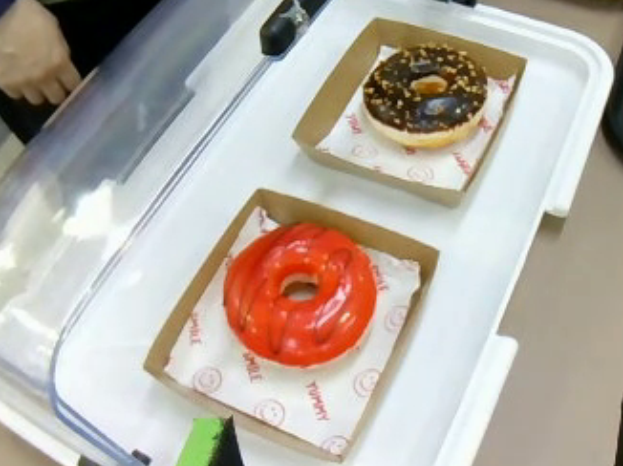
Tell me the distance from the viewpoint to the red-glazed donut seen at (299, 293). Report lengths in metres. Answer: 0.419 m.
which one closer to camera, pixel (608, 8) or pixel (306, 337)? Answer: Pixel (306, 337).
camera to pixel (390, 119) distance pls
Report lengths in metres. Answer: 0.489 m.
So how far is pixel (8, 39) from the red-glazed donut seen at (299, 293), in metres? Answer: 0.346 m.
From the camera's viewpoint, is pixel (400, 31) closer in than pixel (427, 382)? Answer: No.
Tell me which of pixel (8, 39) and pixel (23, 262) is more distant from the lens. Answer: Pixel (8, 39).
